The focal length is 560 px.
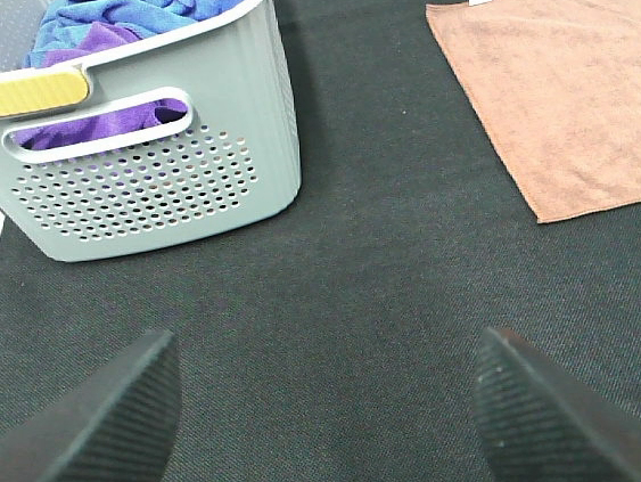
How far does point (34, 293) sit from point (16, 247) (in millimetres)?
60

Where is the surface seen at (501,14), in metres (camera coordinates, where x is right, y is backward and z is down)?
(0.196, -0.604, -0.246)

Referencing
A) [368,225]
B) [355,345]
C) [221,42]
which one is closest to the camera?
[221,42]

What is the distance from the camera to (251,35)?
0.346 m

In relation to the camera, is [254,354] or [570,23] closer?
[254,354]

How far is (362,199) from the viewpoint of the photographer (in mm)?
474

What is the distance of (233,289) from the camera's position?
437 mm

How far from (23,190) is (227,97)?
6.28 inches

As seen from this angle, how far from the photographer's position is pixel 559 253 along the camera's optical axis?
414 mm

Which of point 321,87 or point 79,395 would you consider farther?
point 321,87

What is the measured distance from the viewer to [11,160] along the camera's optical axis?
37.2cm

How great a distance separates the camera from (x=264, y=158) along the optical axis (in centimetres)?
42.1

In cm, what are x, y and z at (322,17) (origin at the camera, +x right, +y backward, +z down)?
(0.3, -65.6, -26.3)

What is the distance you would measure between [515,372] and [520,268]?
0.331 metres

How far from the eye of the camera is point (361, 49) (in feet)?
1.990

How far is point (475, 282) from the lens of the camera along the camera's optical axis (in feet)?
1.346

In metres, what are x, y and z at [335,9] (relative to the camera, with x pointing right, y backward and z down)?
(0.018, -0.662, -0.275)

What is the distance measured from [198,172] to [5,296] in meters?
0.202

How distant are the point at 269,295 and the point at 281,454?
0.385ft

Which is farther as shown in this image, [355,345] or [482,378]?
[355,345]

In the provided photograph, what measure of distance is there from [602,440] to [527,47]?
56.2 centimetres

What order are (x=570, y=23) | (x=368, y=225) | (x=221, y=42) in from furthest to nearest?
(x=570, y=23) → (x=368, y=225) → (x=221, y=42)

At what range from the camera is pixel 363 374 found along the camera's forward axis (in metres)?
0.379
